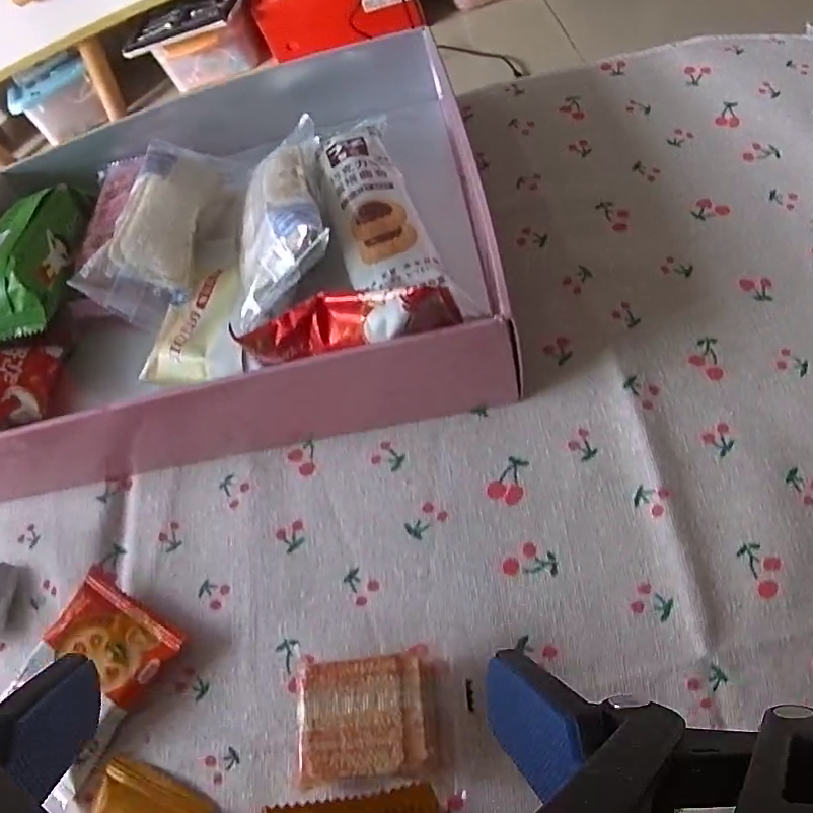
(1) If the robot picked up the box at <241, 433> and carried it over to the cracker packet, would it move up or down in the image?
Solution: Down
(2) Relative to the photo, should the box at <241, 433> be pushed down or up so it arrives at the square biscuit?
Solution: Down
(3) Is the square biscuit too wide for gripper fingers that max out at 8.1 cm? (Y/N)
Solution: N
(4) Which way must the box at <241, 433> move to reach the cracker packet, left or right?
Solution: Left
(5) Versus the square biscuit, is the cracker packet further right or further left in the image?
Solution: Left
